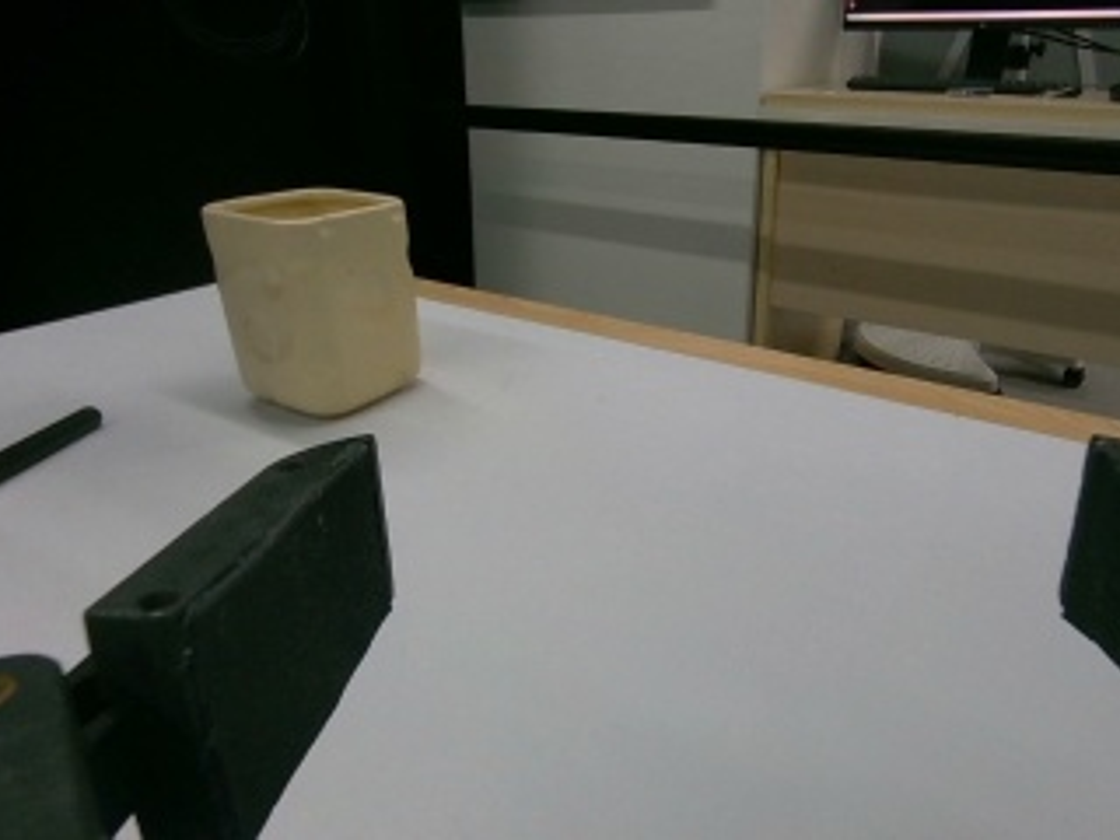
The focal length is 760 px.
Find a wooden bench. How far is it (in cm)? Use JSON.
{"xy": [1051, 194], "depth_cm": 127.2}
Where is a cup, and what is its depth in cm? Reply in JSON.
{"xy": [316, 299], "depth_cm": 38.1}
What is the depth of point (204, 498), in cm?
34.2
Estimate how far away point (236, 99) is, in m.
1.14
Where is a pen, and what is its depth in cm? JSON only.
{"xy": [5, 467], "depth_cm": 35.2}
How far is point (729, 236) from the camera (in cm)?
156.5
